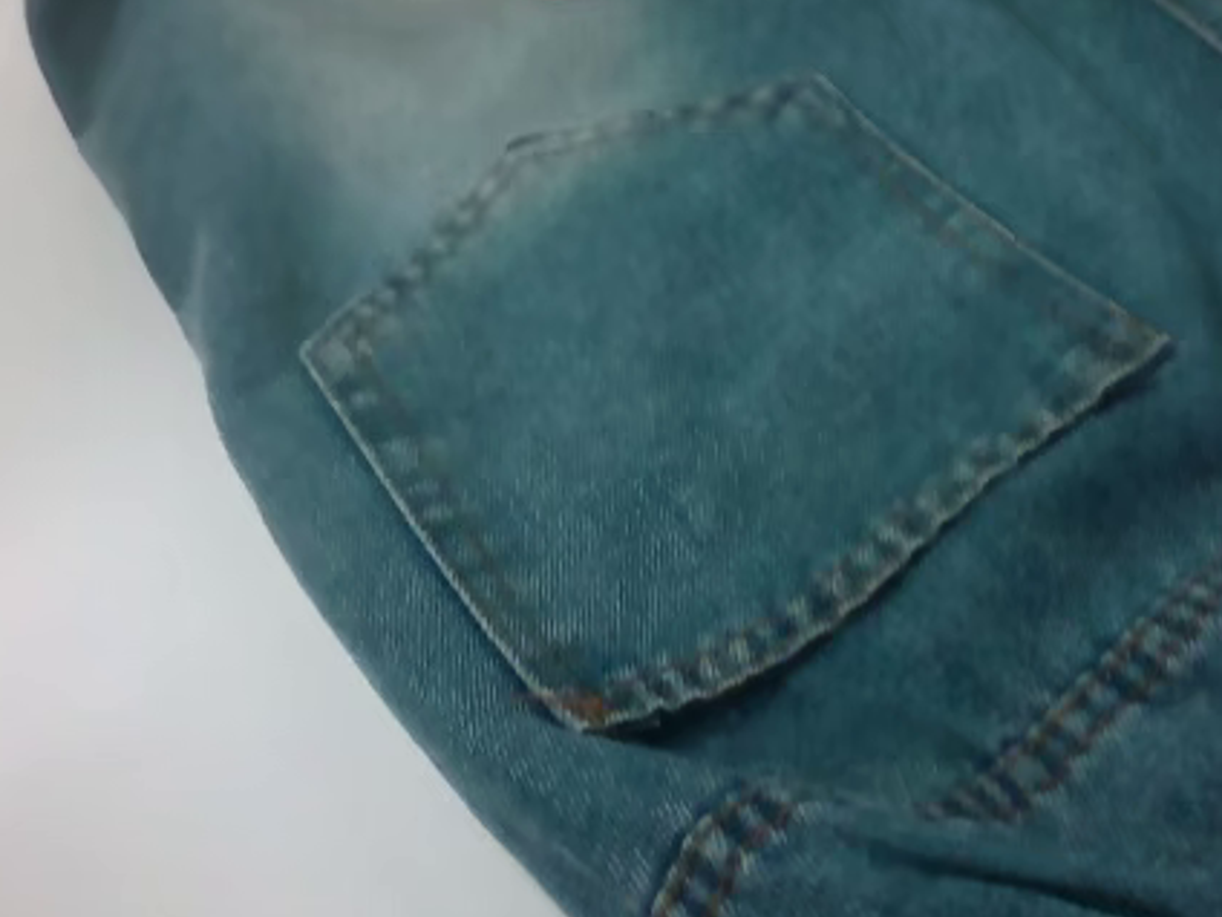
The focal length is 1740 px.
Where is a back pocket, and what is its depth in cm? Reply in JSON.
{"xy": [710, 356], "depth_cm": 32.0}
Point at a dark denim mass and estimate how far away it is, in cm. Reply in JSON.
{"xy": [915, 364], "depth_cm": 30.5}
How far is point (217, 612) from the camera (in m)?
0.32
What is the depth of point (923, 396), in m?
0.30
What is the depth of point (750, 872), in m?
0.25
